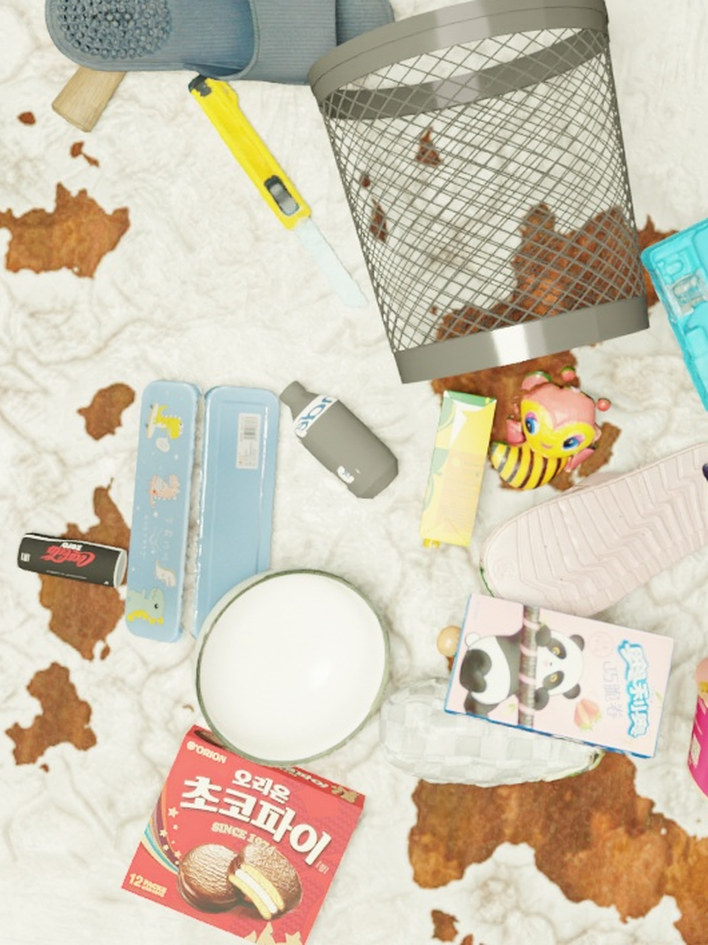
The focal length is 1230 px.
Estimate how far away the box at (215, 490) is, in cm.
97.1
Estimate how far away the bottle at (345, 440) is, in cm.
97.0
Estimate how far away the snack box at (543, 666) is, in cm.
88.8
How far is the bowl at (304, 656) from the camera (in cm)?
94.9
